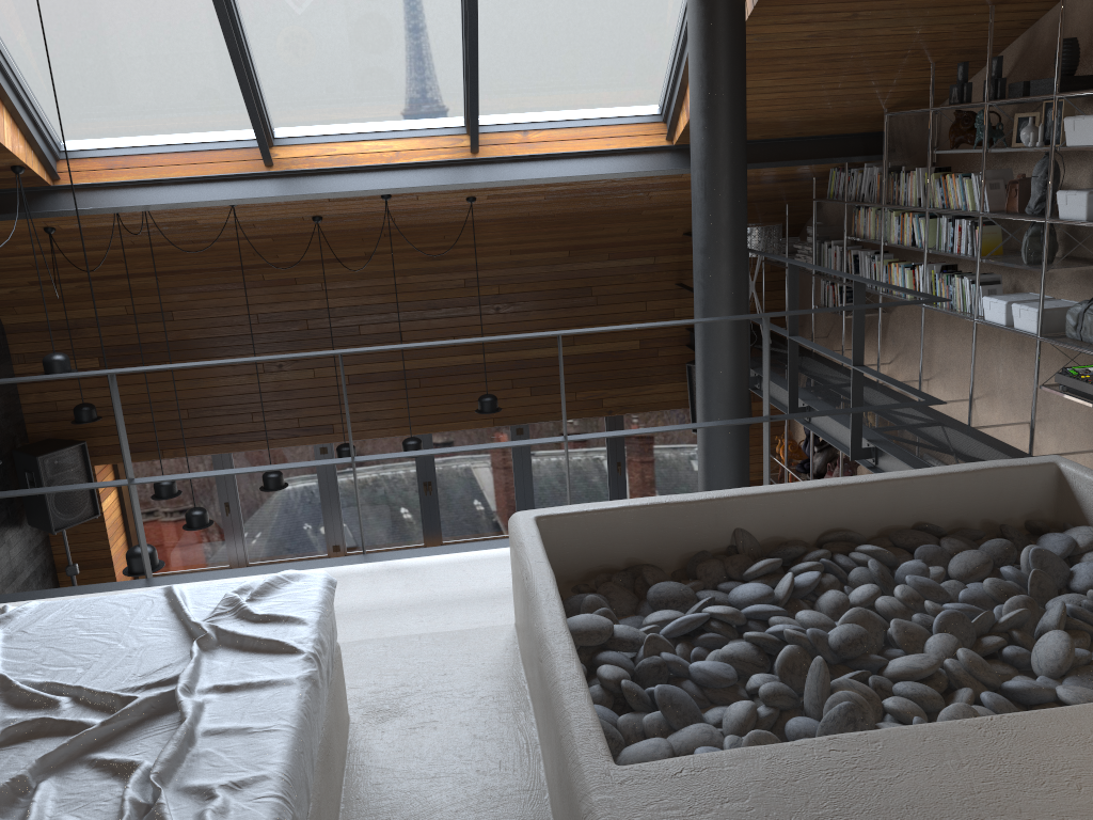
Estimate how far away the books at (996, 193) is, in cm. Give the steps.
Opposite edges: (996, 178), (996, 212)
True size: about 18.6 cm
Size in the image = 212 - 178 = 34 px
Focal length: about 950 px
Depth = focal length * true size / size in the image = 950 * 18.6 / 34 = 519.7 cm
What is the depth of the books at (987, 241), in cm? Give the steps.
Opposite edges: (987, 221), (987, 256)
True size: about 19.2 cm
Size in the image = 256 - 221 = 35 px
Depth = focal length * true size / size in the image = 950 * 19.2 / 35 = 521.1 cm
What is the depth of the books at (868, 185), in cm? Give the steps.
Opposite edges: (871, 166), (867, 202)
True size: about 24.5 cm
Size in the image = sqrt((871 - 867)^2 + (202 - 166)^2) = 36 px
Depth = focal length * true size / size in the image = 950 * 24.5 / 36 = 646.5 cm
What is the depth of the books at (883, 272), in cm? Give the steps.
Opposite edges: (884, 252), (881, 293)
True size: about 28.3 cm
Size in the image = sqrt((884 - 881)^2 + (293 - 252)^2) = 41 px
Depth = focal length * true size / size in the image = 950 * 28.3 / 41 = 655.7 cm
